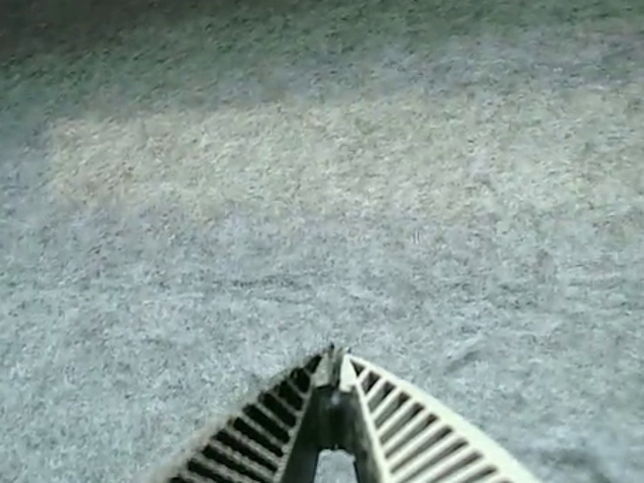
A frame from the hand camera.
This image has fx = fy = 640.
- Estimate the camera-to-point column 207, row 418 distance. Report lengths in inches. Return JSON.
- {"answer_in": 8.6}
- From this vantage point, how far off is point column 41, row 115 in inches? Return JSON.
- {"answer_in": 14.4}
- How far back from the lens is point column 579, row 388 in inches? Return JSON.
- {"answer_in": 7.2}
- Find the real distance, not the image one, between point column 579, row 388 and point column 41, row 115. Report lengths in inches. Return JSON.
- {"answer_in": 12.3}
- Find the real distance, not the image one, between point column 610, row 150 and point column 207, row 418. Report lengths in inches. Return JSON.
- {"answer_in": 6.8}
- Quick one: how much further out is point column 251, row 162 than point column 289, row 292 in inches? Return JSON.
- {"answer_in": 2.0}
